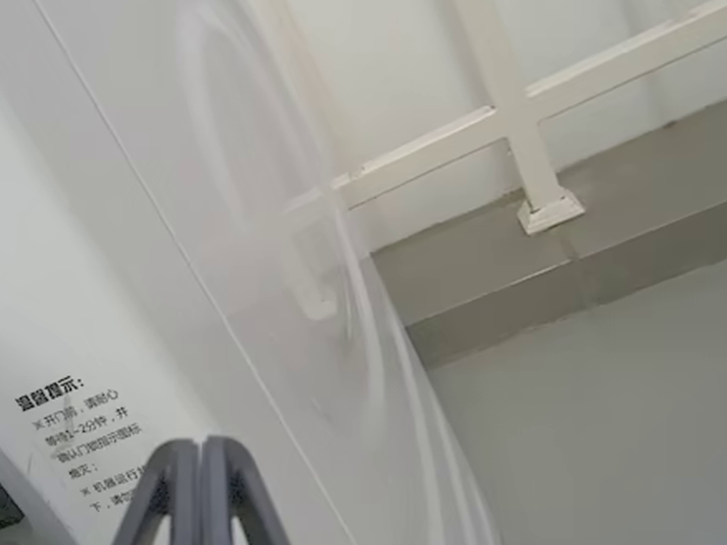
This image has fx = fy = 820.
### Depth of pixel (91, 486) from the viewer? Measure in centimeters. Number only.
18.4

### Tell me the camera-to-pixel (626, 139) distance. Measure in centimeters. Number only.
129.9

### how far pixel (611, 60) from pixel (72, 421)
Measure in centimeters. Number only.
105.6

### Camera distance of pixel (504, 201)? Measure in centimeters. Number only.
127.1

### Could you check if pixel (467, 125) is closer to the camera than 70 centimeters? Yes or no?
no

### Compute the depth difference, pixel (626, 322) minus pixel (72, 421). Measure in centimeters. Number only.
85.8

